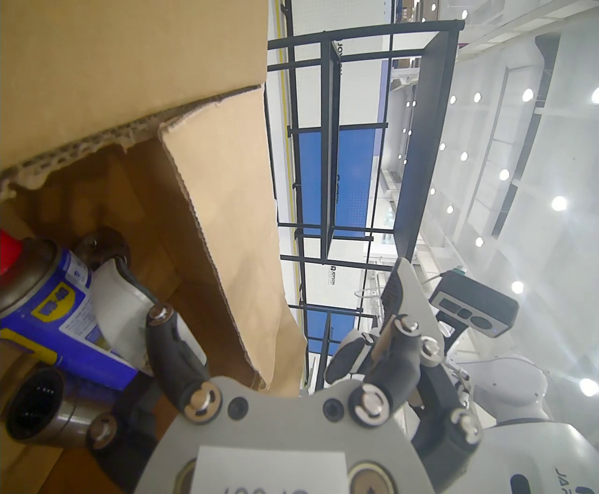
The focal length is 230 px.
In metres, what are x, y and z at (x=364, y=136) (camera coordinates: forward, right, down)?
(2.503, 0.889, -1.295)

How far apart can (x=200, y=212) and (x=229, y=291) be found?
0.053m

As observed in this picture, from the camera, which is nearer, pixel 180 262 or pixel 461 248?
pixel 180 262

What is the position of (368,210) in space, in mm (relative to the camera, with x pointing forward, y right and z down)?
(3007, 1100, -542)

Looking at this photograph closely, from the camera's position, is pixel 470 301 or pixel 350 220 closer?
pixel 470 301

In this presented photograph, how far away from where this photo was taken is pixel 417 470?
46 millimetres

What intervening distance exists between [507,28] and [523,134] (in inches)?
71.58

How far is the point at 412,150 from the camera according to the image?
849mm

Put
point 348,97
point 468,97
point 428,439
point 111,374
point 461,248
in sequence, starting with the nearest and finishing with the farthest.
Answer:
1. point 428,439
2. point 111,374
3. point 348,97
4. point 468,97
5. point 461,248

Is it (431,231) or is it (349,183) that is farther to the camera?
(431,231)

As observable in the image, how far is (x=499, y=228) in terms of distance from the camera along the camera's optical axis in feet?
15.027

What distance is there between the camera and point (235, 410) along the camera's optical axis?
58 mm

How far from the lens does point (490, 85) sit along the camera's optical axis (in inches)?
156.73

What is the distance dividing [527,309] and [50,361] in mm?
5967

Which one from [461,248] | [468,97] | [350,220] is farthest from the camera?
[461,248]

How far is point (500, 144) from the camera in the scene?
169.72 inches

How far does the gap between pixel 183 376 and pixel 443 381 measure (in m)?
0.085

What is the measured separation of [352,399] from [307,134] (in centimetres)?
301.2

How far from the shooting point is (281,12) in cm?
205.3

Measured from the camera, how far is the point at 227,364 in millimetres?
226

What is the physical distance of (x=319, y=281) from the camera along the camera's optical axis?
3572mm

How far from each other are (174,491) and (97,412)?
0.572 ft

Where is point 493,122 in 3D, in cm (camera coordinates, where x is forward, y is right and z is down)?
(432.8, 430.2, -266.9)
